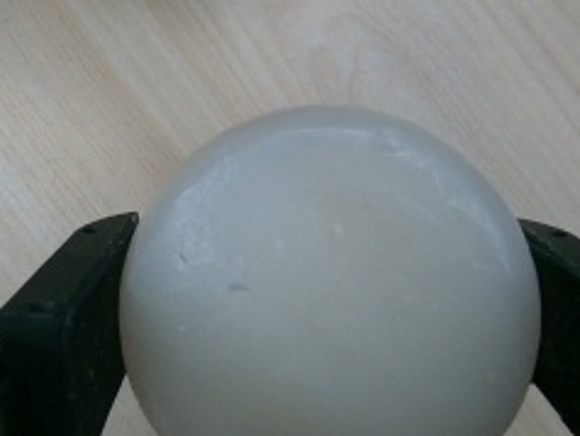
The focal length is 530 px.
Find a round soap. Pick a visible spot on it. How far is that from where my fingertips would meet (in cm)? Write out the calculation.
Where the fingertips would meet: pixel (311, 247), depth ~ 11.2 cm
Round soap: pixel (330, 293), depth ~ 7.2 cm
Forward = object depth - fingertip depth = 7.2 - 11.2 = -4.0 cm
Right of the fingertips ~ -0.1 cm
Down from the fingertips ~ 0.4 cm
Straight-line distance = sqrt(forward**2 + right**2 + down**2) = sqrt((-4.0)**2 + (-0.1)**2 + 0.4**2) = 4.0 cm
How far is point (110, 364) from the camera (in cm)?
8.1
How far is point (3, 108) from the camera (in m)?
0.168
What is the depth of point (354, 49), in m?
0.174
